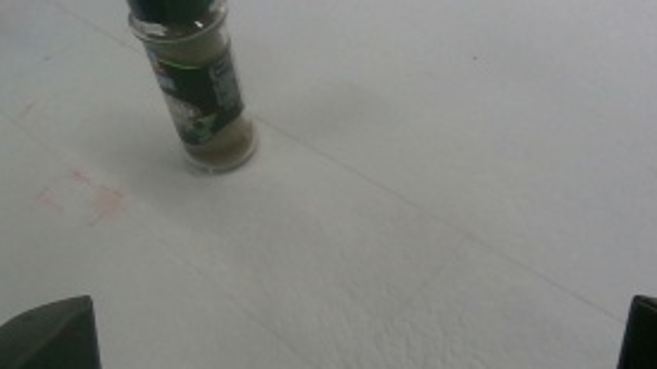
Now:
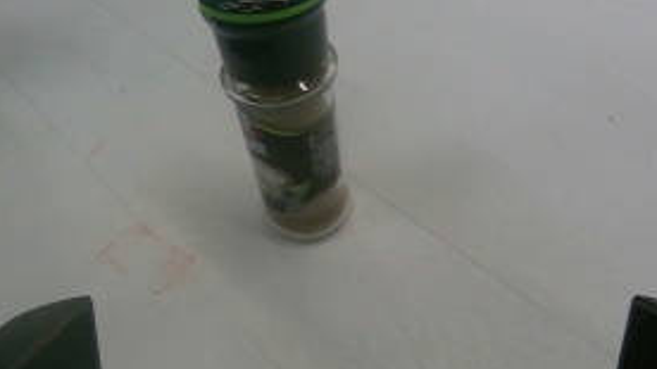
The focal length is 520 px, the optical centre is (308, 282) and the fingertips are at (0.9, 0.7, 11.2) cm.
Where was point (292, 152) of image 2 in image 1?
[196, 84]
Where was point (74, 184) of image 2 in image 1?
[7, 142]
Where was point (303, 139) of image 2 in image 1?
[204, 72]
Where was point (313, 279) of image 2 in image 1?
[227, 201]
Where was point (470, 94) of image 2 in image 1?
[357, 43]
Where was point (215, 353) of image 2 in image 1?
[145, 266]
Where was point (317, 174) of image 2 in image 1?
[222, 106]
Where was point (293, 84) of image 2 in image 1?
[191, 22]
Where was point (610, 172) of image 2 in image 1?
[475, 101]
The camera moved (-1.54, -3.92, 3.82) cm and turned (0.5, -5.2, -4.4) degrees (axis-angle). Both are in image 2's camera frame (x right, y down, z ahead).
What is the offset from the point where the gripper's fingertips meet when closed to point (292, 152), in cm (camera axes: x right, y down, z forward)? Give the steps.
In image 1: (196, 84)
Lens distortion: small
With the camera's turn undone = (196, 84) rotated by (-0.5, 5.2, 4.4) degrees = (260, 86)
Disparity in y = 86 - 152 = -66 px
Pixels from centre = 86 - 282 = -196 px
Depth = (focal length * move down - pixels from centre * move ahead) / disparity = (520 * (-3.92) - (-196) * 3.82) / (-66) = (-2038.4 - (-748.72)) / (-66) = -1289.68 / (-66) = 19.5 cm
Right of the camera = (x - centre x) * depth / focal length = (292 - 308) * 19.5 / 520 = -0.6 cm
Down from the camera = (y - centre y) * depth / focal length = (152 - 282) * 19.5 / 520 = -4.9 cm
From the fingertips = (right, down, depth) - fingertips = (-0.6, -4.9, 19.5) - (0.9, 0.7, 11.2) = (-1.5, -5.6, 8.3) cm
Would closing now pinch that exact spot? no
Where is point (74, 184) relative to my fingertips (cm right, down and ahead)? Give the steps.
In image 1: (7, 142)
Lens distortion: small
With the camera's turn undone = (7, 142) rotated by (-0.5, 5.2, 4.4) degrees = (78, 133)
Disparity in y = 133 - 184 = -51 px
Pixels from centre = 133 - 282 = -149 px
Depth = (focal length * move down - pixels from centre * move ahead) / disparity = (520 * (-3.92) - (-149) * 3.82) / (-51) = (-2038.4 - (-569.18)) / (-51) = -1469.22 / (-51) = 28.8 cm
Right of the camera = (x - centre x) * depth / focal length = (74 - 308) * 28.8 / 520 = -13.0 cm
Down from the camera = (y - centre y) * depth / focal length = (184 - 282) * 28.8 / 520 = -5.4 cm
From the fingertips = (right, down, depth) - fingertips = (-13.0, -5.4, 28.8) - (0.9, 0.7, 11.2) = (-13.9, -6.1, 17.6) cm
Would closing now pinch that exact spot? no
